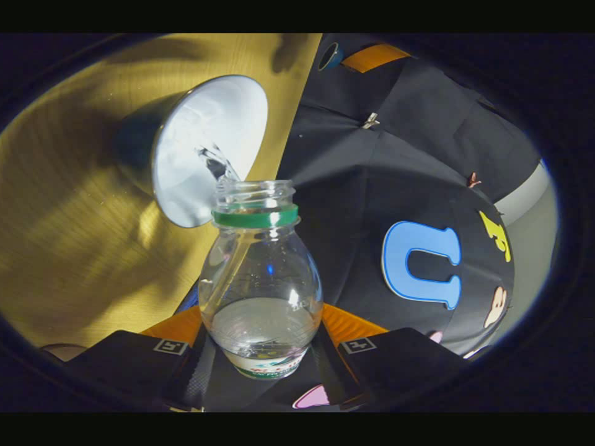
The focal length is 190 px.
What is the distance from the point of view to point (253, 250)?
0.263 ft

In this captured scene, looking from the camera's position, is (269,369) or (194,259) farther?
(194,259)

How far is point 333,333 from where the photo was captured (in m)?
0.087

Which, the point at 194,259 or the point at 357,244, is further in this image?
the point at 357,244

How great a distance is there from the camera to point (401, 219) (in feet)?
1.692

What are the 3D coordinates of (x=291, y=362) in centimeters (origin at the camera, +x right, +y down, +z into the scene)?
(0.3, 10.3, 8.9)

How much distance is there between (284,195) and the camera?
83mm

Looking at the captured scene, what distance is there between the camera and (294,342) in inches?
3.22

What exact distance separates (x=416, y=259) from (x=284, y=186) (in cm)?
53.2

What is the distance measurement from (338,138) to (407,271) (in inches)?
21.35

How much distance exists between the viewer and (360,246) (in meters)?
0.487

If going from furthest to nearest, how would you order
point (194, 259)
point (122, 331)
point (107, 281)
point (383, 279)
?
1. point (383, 279)
2. point (194, 259)
3. point (107, 281)
4. point (122, 331)

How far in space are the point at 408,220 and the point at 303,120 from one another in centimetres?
55.9

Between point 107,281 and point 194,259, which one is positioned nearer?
point 107,281

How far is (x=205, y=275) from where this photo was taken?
8.3cm

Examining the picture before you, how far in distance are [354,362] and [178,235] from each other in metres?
0.184

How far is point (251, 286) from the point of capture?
77mm

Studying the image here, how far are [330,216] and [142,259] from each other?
1.656ft

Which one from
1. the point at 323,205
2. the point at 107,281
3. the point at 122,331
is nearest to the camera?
the point at 122,331

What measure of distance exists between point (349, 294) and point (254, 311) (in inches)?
14.73

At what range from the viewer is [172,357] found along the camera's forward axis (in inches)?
1.69

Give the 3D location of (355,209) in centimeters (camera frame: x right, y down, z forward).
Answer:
(17.9, -4.8, 55.2)

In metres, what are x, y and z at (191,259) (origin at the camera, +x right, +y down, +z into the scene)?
(-0.130, 0.051, 0.203)
